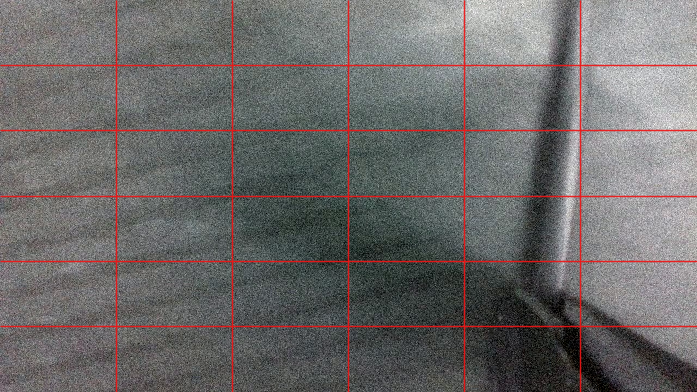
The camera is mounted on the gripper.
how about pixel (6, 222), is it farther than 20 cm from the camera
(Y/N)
N.
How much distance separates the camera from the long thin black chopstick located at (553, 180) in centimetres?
Approximately 10.9 cm.
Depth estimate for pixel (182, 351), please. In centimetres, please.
Approximately 12.3 cm.
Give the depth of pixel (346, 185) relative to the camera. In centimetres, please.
Approximately 11.1 cm.
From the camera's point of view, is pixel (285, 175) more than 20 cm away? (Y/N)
N.
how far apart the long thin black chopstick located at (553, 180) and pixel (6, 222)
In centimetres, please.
Approximately 12.5 cm.
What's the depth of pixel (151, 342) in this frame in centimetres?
Approximately 12.2 cm.
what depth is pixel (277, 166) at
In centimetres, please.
Approximately 11.0 cm.
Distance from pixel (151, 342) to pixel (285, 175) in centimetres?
Approximately 5.5 cm.
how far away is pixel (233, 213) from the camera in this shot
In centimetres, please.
Approximately 11.3 cm.
